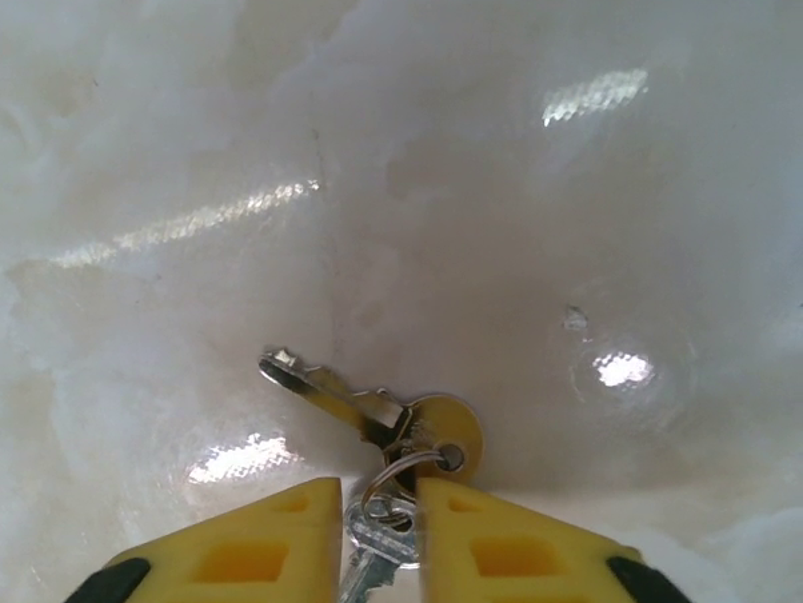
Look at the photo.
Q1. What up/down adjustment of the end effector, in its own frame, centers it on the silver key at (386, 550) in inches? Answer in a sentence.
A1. Nudge it 0.7 in down.

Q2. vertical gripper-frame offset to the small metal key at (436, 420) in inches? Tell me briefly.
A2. Just 0.5 in up.

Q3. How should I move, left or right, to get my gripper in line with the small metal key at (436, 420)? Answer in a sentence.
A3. For the small metal key at (436, 420), it's right.

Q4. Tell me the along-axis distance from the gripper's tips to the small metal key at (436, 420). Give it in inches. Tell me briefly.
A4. 0.3 in.

